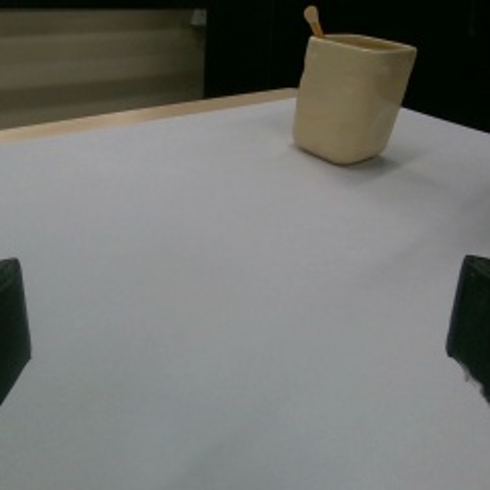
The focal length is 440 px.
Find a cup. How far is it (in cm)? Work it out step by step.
Position in the image: (354, 96)
Opposite edges: (301, 87), (396, 111)
Size in pixels = sqrt((396 - 301)^2 + (111 - 87)^2) = 98 px
Real size: about 9.5 cm
Distance = focal length * real size / size in pixels = 440 * 9.5 / 98 = 42.7 cm
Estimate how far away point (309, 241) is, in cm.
32.3
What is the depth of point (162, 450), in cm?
17.9
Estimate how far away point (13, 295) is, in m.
0.08
